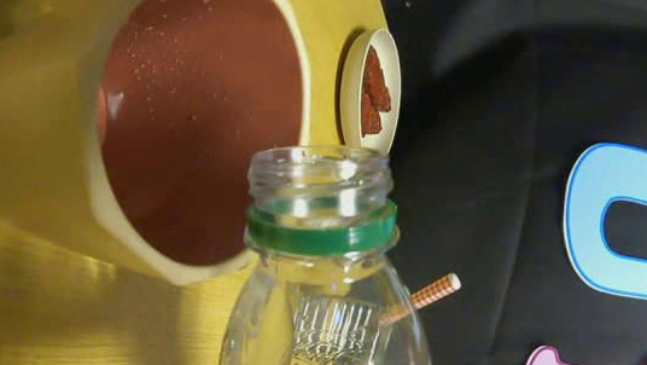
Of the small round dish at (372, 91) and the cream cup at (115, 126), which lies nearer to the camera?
the cream cup

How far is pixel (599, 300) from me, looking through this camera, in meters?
0.490 m

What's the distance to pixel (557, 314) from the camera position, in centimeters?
50.3 cm

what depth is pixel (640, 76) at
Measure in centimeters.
61.1 cm

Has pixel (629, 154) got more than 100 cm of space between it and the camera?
no

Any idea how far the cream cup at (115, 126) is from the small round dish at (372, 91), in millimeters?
419 mm

